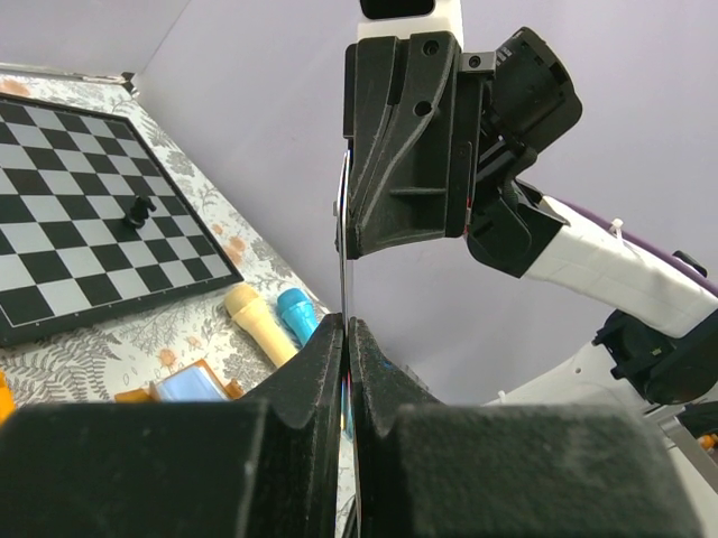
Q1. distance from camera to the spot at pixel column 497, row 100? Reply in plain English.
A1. It's 28.8 centimetres away.

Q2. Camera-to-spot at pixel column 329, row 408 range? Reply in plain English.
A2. It's about 7.3 centimetres away.

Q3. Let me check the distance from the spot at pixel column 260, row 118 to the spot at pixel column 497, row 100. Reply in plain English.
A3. They're about 57.2 centimetres apart.

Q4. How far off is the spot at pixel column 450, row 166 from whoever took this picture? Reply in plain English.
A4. It's about 22.9 centimetres away.

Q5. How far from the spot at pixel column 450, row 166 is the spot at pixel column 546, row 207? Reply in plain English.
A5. The distance is about 16.0 centimetres.

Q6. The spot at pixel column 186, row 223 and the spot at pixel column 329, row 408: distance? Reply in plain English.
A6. roughly 59.3 centimetres

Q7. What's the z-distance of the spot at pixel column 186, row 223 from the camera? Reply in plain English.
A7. That's 61.4 centimetres.

